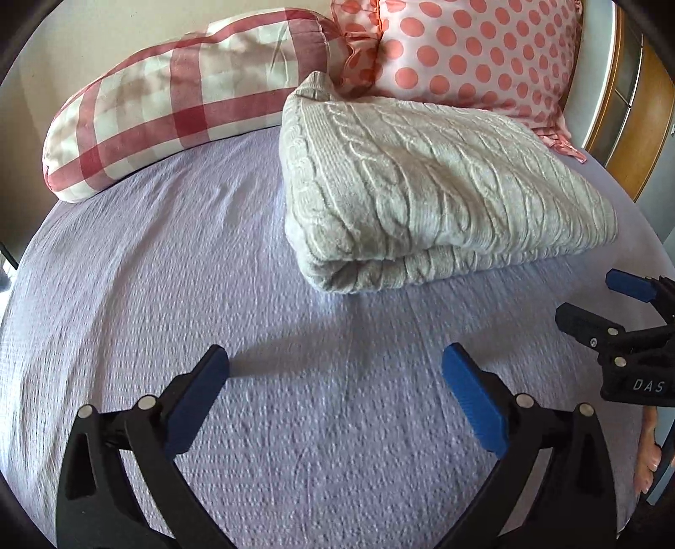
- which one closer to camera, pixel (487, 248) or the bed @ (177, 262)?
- Pixel (487, 248)
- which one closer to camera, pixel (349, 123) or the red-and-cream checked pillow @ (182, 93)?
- Pixel (349, 123)
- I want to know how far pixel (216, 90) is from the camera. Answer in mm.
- 183 millimeters
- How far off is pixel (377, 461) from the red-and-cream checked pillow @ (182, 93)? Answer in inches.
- 12.4 inches
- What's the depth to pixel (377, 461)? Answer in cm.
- 8.6 centimeters
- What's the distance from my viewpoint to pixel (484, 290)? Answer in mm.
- 134 millimeters
